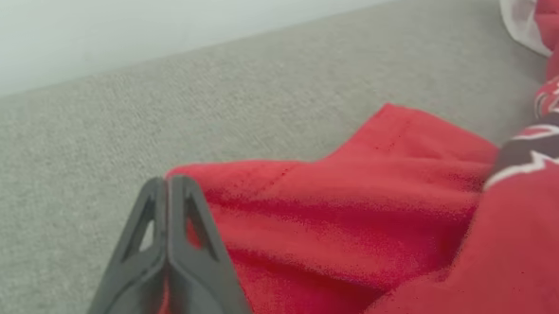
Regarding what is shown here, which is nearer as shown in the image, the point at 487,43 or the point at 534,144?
the point at 534,144

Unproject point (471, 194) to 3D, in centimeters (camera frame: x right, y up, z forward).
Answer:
(5.4, -1.1, 15.0)

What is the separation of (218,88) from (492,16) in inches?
7.85

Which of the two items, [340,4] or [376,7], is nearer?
[376,7]

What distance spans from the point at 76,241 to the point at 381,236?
0.373ft

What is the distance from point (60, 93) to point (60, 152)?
72mm

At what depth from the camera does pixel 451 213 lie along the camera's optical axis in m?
0.139

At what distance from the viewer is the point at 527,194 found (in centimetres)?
15.4

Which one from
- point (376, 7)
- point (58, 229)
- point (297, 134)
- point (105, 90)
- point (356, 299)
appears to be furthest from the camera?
point (376, 7)

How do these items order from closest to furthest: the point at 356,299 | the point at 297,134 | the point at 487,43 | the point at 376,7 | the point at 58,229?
1. the point at 356,299
2. the point at 58,229
3. the point at 297,134
4. the point at 487,43
5. the point at 376,7

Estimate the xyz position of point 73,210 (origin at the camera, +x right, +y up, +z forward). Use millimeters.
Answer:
(-87, -23, 183)

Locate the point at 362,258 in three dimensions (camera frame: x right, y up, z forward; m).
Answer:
(0.021, -0.027, 0.127)

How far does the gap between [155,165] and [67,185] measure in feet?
0.136

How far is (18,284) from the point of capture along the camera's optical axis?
153mm

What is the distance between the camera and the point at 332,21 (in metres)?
0.349

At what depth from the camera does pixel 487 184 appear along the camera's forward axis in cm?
15.5

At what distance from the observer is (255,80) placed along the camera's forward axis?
0.277 metres

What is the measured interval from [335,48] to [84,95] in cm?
16.0

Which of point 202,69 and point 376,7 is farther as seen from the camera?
point 376,7

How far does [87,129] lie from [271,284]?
15.6cm

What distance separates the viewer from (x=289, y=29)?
1.117ft

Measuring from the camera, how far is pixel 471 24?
1.114 feet

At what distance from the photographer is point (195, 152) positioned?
0.217 meters
